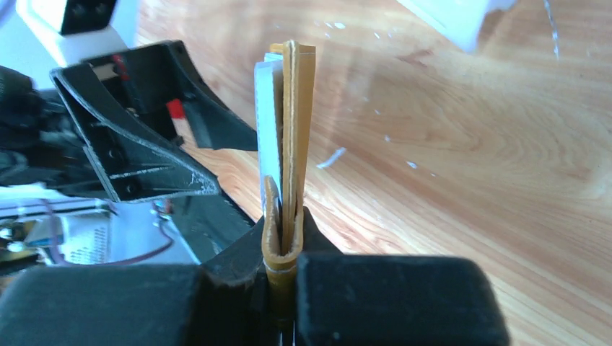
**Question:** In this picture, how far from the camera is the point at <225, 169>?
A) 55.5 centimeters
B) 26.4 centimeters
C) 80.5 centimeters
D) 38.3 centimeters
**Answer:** D

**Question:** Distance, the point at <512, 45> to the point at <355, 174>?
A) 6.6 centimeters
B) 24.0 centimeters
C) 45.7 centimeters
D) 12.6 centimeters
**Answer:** D

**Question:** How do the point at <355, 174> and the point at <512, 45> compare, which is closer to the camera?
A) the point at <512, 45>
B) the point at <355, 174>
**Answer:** A

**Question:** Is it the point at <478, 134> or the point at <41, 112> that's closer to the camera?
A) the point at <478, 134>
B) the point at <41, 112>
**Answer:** A

